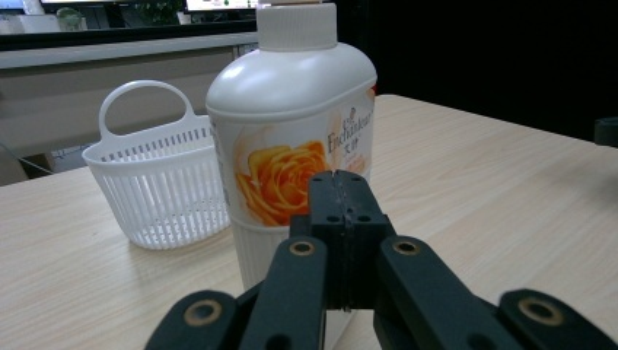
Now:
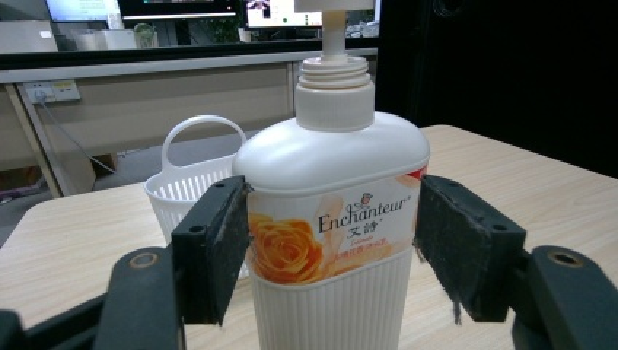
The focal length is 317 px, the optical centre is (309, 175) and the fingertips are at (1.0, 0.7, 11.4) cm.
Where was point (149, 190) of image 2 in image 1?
[88, 158]
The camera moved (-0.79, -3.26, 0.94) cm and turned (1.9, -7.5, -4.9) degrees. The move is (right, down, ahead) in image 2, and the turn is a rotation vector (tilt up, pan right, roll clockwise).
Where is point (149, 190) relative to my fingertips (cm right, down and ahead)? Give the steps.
Match in image 1: (88, 158)
Lens distortion: small
Corrected for the turn = (88, 158) rotated by (-1.9, 7.5, 4.9) degrees = (147, 154)
Disparity in y = 154 − 190 = -36 px
Pixels from centre = 154 − 175 = -21 px
Depth = (focal length × move down − pixels from centre × move ahead) / disparity = (317 × (-3.26) − (-21) × 0.94) / (-36) = (-1033.42 − (-19.74)) / (-36) = -1013.68 / (-36) = 28.2 cm
Right of the camera = (x − centre x) × depth / focal length = (149 − 309) × 28.2 / 317 = -14.2 cm
Down from the camera = (y − centre y) × depth / focal length = (190 − 175) × 28.2 / 317 = 1.3 cm
From the fingertips = (right, down, depth) − fingertips = (-14.2, 1.3, 28.2) − (1.0, 0.7, 11.4) = (-15.2, 0.6, 16.8) cm
If I closed now, would that point be between the fingertips? no
